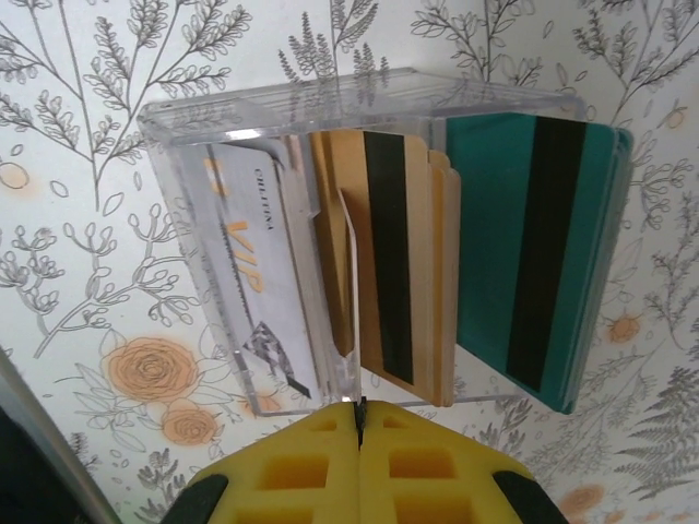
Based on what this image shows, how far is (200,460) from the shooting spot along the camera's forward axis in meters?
0.228

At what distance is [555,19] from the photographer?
0.150 meters

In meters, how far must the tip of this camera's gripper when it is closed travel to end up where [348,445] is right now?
0.022

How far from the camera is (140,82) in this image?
13.6 centimetres

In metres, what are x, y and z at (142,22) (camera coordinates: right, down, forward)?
(-0.064, -0.073, 0.128)

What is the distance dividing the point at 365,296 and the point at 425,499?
83 millimetres

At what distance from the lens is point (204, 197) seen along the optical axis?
127 mm

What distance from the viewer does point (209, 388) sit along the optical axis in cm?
20.4

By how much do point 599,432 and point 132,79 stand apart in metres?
0.332

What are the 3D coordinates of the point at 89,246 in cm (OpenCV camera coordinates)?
(-9.9, -0.6, 15.9)

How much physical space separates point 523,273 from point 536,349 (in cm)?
2.6

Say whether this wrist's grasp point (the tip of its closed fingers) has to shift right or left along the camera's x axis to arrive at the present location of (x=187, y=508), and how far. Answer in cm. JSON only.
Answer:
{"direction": "left", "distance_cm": 2.4}

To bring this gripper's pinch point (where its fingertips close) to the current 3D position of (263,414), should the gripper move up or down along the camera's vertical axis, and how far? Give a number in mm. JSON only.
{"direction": "down", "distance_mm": 42}

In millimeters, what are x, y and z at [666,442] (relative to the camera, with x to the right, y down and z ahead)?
(231, 133, 310)

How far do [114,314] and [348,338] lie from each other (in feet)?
0.333

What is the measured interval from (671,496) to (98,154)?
1.551ft

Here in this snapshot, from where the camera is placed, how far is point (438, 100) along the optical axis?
117 mm

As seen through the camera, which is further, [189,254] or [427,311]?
[189,254]

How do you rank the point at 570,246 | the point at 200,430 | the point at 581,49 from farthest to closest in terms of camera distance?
1. the point at 200,430
2. the point at 581,49
3. the point at 570,246

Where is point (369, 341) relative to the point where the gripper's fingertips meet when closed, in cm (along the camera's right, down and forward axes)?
(0.5, -0.8, 5.5)

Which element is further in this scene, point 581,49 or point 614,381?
point 614,381

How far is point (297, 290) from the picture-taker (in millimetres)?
130

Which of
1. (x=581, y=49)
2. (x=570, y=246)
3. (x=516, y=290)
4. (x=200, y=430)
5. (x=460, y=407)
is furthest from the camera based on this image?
(x=460, y=407)

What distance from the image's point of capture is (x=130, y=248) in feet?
0.533

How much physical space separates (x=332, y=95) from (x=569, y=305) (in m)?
0.093

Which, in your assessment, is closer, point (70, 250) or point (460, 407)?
point (70, 250)

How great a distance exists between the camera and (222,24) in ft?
0.434
